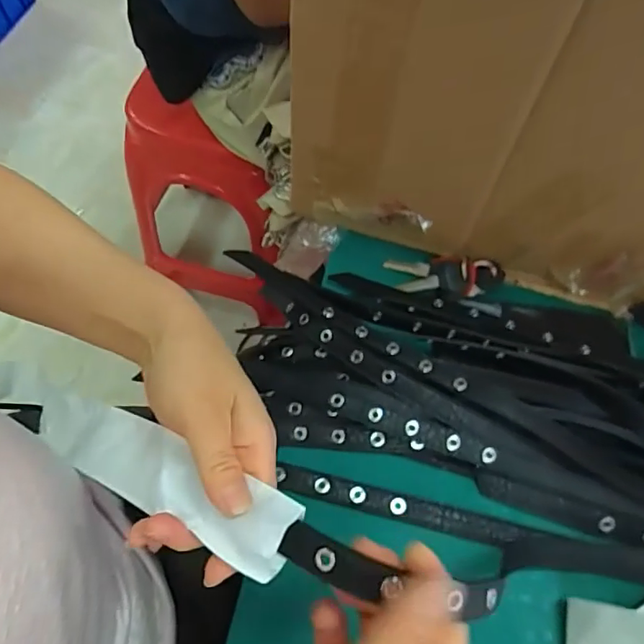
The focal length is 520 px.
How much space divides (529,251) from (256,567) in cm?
34.2

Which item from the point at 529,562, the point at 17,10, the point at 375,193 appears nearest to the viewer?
the point at 529,562

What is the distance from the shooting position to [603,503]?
382 millimetres

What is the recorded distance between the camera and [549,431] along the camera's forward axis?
397mm

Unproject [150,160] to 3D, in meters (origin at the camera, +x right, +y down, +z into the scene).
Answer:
(-0.297, -0.281, 0.909)

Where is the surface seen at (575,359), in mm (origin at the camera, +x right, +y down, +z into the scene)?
(198, 29, 408)

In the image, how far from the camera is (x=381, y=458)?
1.317ft

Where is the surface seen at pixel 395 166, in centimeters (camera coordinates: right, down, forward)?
(5.9, -12.5, 42.0)

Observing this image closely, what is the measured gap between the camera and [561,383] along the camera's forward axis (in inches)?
16.12

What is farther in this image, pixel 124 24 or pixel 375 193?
pixel 124 24

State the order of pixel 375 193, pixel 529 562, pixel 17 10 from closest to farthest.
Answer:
pixel 529 562
pixel 375 193
pixel 17 10

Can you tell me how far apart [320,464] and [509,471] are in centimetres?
14.1

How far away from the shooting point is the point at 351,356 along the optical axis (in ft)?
1.340

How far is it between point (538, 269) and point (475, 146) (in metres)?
0.139

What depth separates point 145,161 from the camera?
915mm

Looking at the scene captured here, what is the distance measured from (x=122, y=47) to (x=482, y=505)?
1.682 m

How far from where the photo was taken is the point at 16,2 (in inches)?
58.44

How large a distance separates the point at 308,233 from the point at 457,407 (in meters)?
0.219

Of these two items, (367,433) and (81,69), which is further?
(81,69)

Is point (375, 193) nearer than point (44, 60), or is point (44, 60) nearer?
point (375, 193)

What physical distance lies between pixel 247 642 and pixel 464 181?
37.1 centimetres

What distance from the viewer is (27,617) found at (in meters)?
0.215

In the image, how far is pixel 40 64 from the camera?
156.8cm
